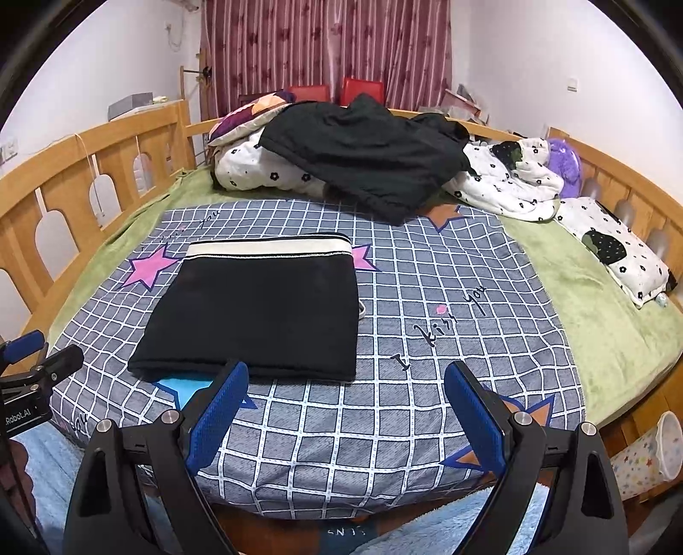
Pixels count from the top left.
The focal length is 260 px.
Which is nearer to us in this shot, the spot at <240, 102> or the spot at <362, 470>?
the spot at <362, 470>
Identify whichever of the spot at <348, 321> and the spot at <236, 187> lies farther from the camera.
the spot at <236, 187>
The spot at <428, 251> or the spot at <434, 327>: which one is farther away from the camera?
the spot at <428, 251>
